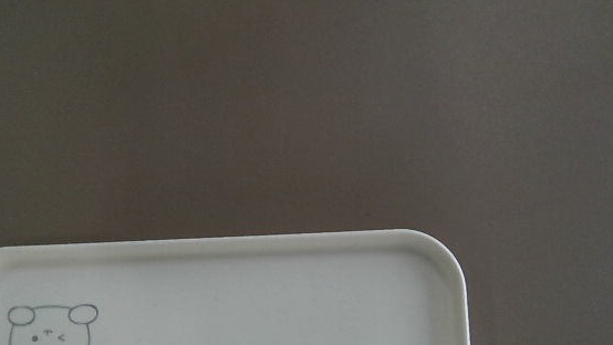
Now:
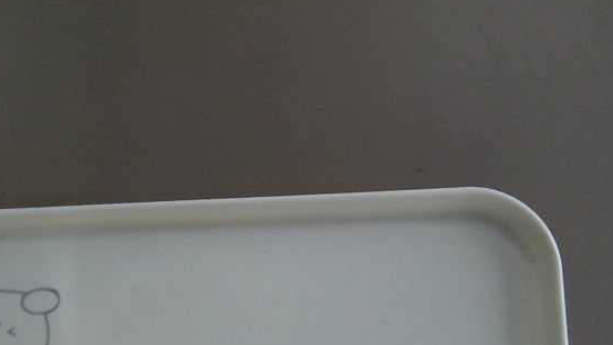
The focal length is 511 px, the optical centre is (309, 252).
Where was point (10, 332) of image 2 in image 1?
[60, 338]
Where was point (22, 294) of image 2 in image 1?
[69, 309]
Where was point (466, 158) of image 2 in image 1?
[401, 207]
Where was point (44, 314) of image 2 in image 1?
[86, 324]
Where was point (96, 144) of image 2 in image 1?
[125, 195]
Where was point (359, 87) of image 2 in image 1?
[322, 153]
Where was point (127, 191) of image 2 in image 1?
[149, 231]
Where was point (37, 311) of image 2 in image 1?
[80, 322]
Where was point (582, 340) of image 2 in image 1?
[485, 341]
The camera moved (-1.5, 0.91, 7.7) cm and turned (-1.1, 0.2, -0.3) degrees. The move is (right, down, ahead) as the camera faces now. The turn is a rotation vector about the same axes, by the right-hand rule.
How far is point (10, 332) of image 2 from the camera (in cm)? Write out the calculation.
Match in image 1: (60, 338)
Lens distortion: small
Corrected for the turn = (60, 338) rotated by (1.1, -0.2, 0.3) degrees = (58, 327)
Shift in x = 58 - 10 = 48 px
Pixels from centre = 58 - 309 = -251 px
Depth = (focal length * move right - pixels from centre * move ahead) / shift = (511 * (-1.5) - (-251) * 7.7) / 48 = (-766.5 - (-1932.7)) / 48 = 1166.2 / 48 = 24.3 cm
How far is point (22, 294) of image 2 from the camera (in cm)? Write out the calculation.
Match in image 1: (69, 309)
Lens distortion: small
Corrected for the turn = (69, 309) rotated by (1.1, -0.2, 0.3) degrees = (67, 298)
Shift in x = 67 - 22 = 45 px
Pixels from centre = 67 - 309 = -242 px
Depth = (focal length * move right - pixels from centre * move ahead) / shift = (511 * (-1.5) - (-242) * 7.7) / 45 = (-766.5 - (-1863.4)) / 45 = 1096.9 / 45 = 24.4 cm
